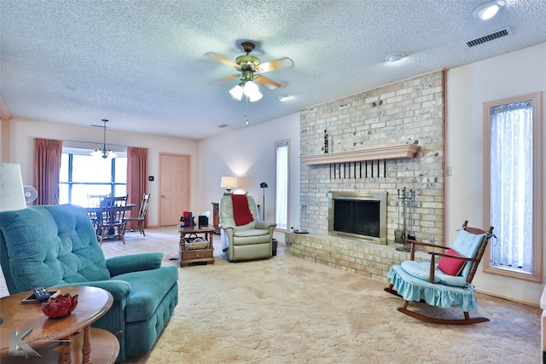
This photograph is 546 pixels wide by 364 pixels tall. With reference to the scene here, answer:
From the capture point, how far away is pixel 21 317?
127cm

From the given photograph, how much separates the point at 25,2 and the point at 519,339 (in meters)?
4.64

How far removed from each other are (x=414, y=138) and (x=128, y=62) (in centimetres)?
365

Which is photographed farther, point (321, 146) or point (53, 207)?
point (321, 146)

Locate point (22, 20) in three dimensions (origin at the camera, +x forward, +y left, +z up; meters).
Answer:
(2.52, 2.18, 1.40)

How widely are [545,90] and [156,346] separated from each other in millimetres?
4178

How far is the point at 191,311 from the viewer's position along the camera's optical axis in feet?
8.87

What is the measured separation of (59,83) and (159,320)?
147 inches

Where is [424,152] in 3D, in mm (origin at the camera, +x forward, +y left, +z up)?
(3674, -1919, 378)

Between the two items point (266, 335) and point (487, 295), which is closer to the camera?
point (266, 335)

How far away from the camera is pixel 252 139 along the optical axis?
6.76m

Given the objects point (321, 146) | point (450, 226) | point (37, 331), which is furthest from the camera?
point (321, 146)

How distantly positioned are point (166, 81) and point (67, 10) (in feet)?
5.31

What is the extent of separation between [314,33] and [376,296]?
275 centimetres

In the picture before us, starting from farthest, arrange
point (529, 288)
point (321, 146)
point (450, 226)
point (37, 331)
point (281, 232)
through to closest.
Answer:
point (281, 232) → point (321, 146) → point (450, 226) → point (529, 288) → point (37, 331)

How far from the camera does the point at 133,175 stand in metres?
7.68

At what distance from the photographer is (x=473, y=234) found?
270 cm

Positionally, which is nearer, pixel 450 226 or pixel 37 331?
pixel 37 331

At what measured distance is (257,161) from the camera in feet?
21.7

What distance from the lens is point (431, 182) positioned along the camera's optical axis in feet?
11.8

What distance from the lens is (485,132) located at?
3229 millimetres

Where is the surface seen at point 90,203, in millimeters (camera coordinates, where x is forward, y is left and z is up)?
(6984, 4388, -514)

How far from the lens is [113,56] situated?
3.23m
